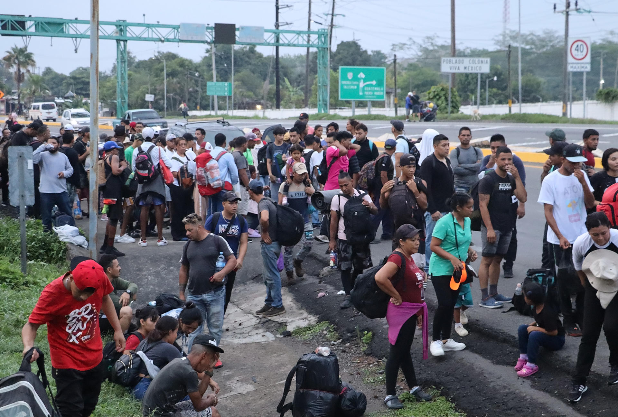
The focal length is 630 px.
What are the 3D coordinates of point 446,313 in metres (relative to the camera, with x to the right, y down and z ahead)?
(1.43, 1.09, 6.56)

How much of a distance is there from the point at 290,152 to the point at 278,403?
474cm

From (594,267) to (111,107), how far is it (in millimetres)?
75549

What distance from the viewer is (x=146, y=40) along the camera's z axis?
47.7m

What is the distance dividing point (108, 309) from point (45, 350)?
244 centimetres

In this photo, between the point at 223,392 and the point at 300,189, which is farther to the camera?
the point at 300,189

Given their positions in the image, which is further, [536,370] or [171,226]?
[171,226]

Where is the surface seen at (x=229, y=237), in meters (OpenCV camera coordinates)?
(-1.01, 0.37, 8.07)

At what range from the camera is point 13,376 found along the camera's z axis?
14.1 feet

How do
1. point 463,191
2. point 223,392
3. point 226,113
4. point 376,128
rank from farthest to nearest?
point 226,113 > point 376,128 > point 463,191 > point 223,392

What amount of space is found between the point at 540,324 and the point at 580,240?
970 mm

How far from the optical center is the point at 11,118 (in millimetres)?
19750

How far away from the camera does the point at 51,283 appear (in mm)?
5012

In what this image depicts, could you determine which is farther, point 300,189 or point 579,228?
point 300,189

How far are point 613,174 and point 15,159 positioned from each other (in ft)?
26.5

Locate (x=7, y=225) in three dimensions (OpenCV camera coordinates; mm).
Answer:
(-5603, 308, 11750)

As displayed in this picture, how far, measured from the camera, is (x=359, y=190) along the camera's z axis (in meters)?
8.72

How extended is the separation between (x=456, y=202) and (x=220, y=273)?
278 cm

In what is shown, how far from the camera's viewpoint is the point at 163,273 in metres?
10.9

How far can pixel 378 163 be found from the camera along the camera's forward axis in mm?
10148

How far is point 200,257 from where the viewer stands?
7258mm

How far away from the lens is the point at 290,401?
22.3 ft

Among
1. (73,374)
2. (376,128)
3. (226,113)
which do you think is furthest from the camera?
(226,113)
